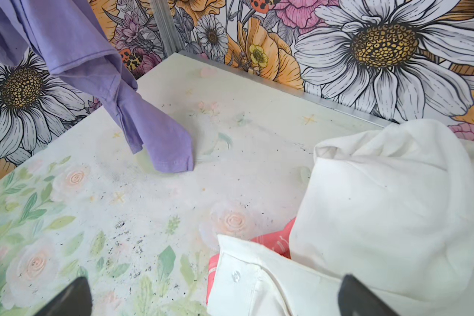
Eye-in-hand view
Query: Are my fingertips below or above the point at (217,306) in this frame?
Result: above
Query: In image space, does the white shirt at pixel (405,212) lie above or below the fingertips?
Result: above
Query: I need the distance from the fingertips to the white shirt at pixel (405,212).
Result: roughly 23.6 centimetres
